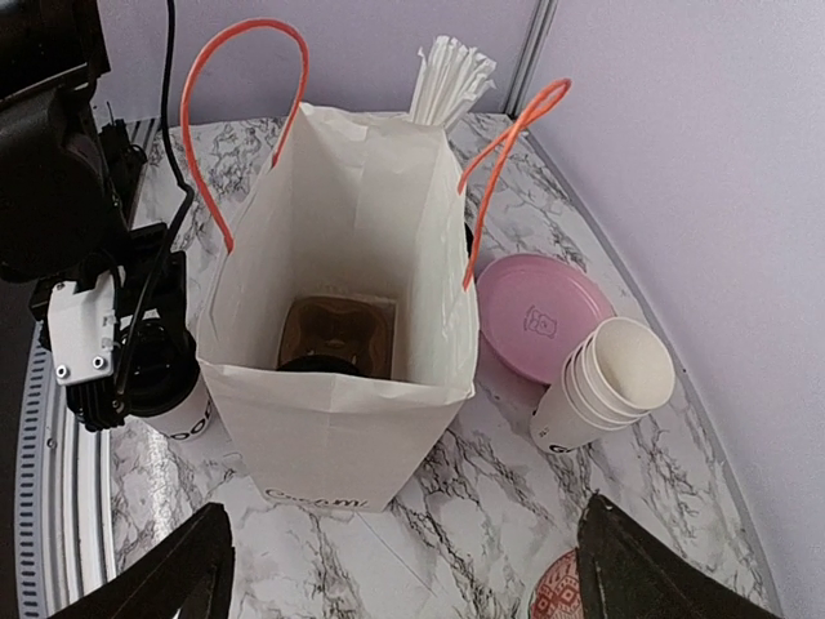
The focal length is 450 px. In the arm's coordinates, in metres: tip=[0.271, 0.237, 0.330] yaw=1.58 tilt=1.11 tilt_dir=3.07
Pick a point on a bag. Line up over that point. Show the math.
Bag: pixel (356, 216)
Where the gripper would land: (346, 578)
Offset right in the image: about -0.016 m (measured in the arm's xy plane; from this camera angle, the point appears right of the landing spot)
Offset up in the image: about 0.265 m
Image right, in the arm's axes = (cos(yaw), sin(yaw)) = (cos(1.58), sin(1.58)) = (-0.009, 1.000)
Image up, in the arm's axes = (-sin(yaw), cos(yaw)) = (-1.000, -0.009)
Move = offset right * image right + offset up * image up = -0.016 * (-0.009, 1.000) + 0.265 * (-1.000, -0.009) = (-0.265, -0.018) m
New position = tip + move = (0.271, 0.237) + (-0.265, -0.018) = (0.006, 0.219) m
Length of the move = sqrt((-0.265)^2 + (-0.018)^2) = 0.266 m
Lined up to begin with (within 0.02 m)? 0.266 >= 0.02, so no
